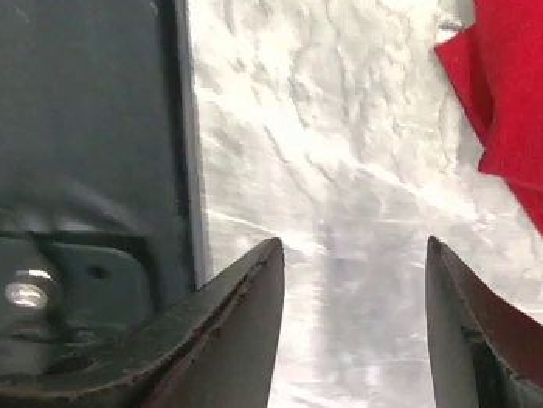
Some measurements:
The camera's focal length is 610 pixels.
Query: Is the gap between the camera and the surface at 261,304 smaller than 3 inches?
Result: no
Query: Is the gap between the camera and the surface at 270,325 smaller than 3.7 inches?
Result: no
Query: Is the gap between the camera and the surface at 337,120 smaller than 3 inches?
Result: no
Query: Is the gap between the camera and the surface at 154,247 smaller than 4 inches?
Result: no
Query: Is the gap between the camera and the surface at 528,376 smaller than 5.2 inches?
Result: yes
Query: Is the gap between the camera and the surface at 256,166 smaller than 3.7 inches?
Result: no
